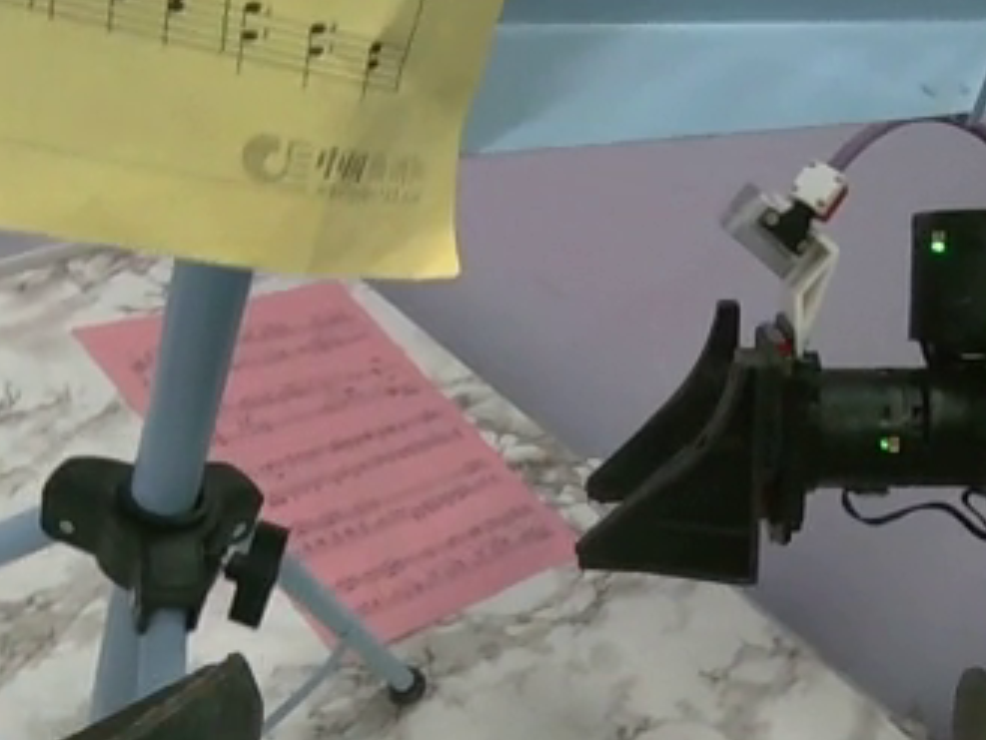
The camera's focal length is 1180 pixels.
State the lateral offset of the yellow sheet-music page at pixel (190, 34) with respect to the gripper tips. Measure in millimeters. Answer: 60 left
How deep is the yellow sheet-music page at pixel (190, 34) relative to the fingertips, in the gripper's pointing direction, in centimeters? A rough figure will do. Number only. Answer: 8
